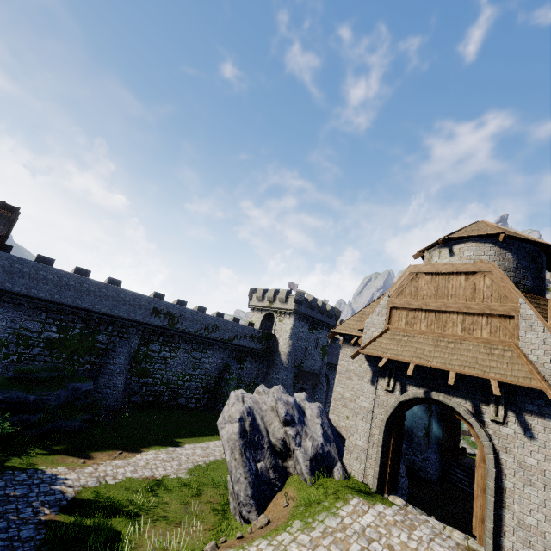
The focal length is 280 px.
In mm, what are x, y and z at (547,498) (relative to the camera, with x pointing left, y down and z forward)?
(-7502, 6171, 7609)

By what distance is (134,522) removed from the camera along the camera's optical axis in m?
11.3

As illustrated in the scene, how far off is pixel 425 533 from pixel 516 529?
7.92 feet

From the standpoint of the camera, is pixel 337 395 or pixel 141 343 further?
pixel 141 343

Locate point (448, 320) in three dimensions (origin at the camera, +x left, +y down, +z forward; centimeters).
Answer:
(-675, 177, 1077)

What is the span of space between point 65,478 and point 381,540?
47.0ft

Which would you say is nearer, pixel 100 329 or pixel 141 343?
pixel 100 329

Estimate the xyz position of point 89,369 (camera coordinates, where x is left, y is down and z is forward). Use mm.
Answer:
(16343, 8266, 24156)

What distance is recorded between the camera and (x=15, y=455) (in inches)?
556

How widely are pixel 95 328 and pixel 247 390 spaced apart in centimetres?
2025

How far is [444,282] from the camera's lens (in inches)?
446

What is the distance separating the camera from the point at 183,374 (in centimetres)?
3042

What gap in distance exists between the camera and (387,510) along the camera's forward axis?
9.12m

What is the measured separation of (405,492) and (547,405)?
7.77 metres

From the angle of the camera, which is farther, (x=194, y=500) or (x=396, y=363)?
(x=194, y=500)

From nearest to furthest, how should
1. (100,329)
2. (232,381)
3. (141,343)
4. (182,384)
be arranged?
(100,329) < (141,343) < (182,384) < (232,381)

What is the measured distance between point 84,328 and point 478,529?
90.9 ft

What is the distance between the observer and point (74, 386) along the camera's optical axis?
1989 cm

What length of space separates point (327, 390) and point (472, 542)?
44153mm

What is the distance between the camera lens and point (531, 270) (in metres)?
13.1

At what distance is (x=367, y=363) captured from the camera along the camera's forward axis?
12180 millimetres

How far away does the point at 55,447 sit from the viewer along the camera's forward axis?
1589 centimetres

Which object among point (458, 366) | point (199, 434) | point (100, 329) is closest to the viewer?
point (458, 366)
